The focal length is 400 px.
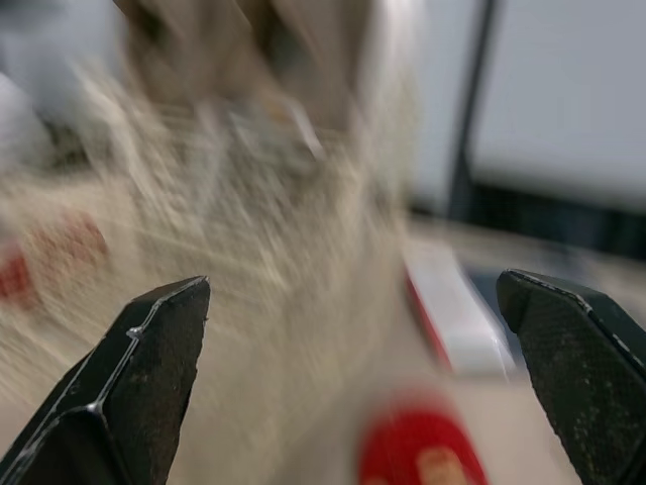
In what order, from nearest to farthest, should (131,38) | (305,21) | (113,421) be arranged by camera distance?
1. (113,421)
2. (305,21)
3. (131,38)

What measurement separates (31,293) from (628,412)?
38.9 cm

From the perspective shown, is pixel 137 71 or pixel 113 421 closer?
pixel 113 421

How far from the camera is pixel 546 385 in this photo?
0.082 m

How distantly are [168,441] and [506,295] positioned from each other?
3.26 inches

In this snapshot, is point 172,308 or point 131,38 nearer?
point 172,308

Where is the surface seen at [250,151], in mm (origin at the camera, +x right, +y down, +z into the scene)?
(-44, -60, 247)

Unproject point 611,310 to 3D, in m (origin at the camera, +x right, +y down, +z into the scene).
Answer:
(0.052, 0.012, 0.070)

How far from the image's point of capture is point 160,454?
0.234 ft

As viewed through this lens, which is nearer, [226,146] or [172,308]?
[172,308]

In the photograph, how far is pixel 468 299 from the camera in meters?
0.410

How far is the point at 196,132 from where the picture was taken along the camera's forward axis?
27.2 centimetres

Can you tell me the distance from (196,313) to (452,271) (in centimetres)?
41.4

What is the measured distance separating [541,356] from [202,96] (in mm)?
240

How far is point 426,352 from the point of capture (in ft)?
1.173

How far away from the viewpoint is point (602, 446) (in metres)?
0.066

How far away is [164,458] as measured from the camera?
7.3 centimetres

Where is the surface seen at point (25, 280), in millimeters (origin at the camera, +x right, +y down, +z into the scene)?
(-247, 28, 328)

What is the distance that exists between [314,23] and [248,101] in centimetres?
6.6

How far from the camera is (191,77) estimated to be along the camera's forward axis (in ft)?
0.871

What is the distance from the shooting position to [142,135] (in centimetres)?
29.4

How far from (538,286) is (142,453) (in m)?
0.083

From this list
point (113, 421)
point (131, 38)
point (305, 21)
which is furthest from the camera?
point (131, 38)
